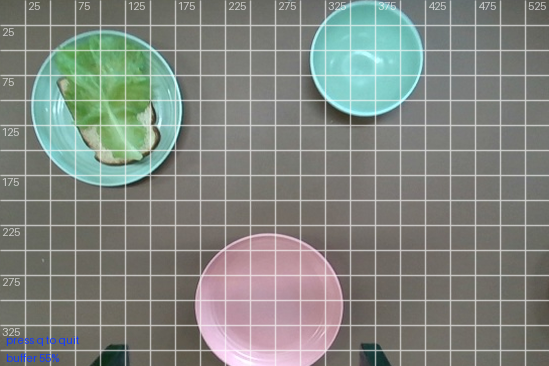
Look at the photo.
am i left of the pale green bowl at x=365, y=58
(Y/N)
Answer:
Y
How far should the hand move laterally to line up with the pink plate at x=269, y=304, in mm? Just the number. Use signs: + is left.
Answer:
-9
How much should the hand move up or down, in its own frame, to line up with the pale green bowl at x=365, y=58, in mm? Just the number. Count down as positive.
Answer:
-222
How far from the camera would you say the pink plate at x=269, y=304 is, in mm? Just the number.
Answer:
548
